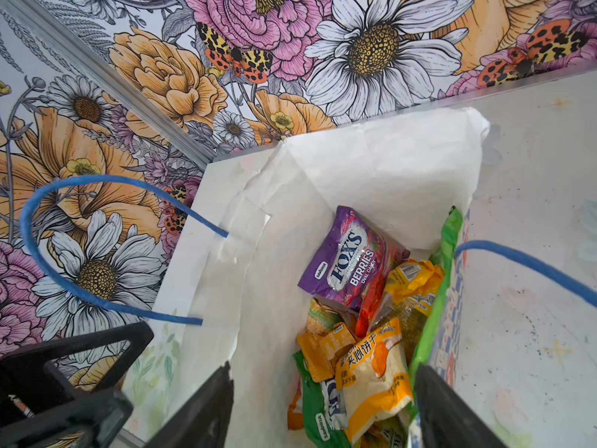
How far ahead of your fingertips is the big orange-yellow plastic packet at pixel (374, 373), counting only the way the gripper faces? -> 10.0cm
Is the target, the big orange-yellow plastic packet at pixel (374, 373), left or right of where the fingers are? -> right
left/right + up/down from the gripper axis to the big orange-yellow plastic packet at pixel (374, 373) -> 5.2cm right, 13.2cm down
